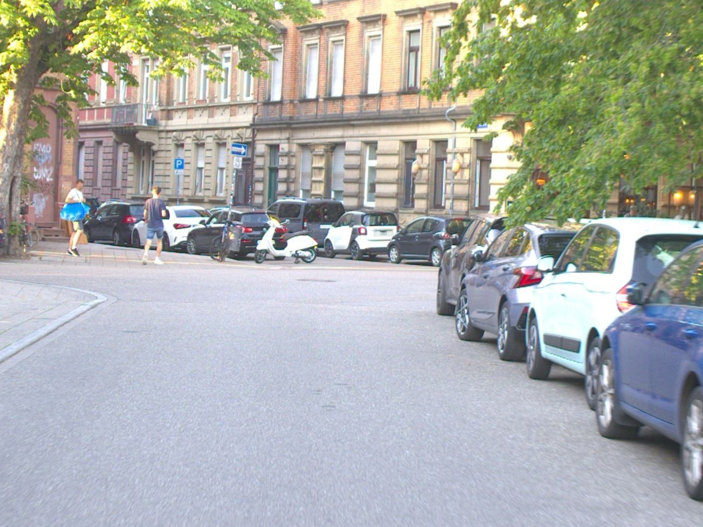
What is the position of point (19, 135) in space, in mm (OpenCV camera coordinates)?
(-7644, -2933, 41818)

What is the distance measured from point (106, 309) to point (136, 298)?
2.86 meters

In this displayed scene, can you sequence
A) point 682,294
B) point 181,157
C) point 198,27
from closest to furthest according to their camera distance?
point 682,294 < point 198,27 < point 181,157

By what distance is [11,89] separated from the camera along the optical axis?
41.6m

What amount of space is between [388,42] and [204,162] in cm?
1283

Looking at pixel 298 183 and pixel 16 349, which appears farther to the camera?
pixel 298 183

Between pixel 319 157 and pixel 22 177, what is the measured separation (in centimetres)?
2706

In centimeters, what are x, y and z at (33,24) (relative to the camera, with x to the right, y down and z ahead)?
(-680, -509, 3880)

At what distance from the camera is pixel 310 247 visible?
48.5 meters

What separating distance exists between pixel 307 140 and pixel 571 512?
194 ft

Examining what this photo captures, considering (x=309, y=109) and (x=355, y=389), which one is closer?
(x=355, y=389)

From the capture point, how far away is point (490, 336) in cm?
2123

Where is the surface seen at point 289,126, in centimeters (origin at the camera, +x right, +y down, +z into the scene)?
(-236, -516, 6905)

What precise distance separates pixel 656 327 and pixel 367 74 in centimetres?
5307

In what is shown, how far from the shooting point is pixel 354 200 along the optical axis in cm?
6532

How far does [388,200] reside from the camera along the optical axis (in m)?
62.4

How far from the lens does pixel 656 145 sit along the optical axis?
1780cm

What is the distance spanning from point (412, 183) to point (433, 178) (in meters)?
1.58

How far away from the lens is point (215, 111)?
250 feet

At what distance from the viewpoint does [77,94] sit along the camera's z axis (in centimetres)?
4385

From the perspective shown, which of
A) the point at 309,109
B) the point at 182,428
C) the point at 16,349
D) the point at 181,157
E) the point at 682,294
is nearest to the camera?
the point at 682,294

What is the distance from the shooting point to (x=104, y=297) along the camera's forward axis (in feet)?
92.3

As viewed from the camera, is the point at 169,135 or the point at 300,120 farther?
the point at 169,135
